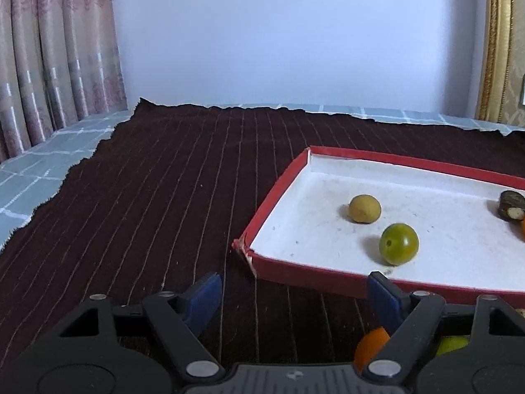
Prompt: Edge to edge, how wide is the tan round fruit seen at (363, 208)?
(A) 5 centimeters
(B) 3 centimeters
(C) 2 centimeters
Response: B

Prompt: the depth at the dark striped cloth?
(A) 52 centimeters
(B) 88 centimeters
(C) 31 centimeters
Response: C

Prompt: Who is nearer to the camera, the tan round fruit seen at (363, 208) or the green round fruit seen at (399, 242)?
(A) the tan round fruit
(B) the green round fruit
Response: B

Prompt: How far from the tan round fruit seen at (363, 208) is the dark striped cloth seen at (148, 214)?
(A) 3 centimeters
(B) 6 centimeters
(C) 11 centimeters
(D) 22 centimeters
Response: D

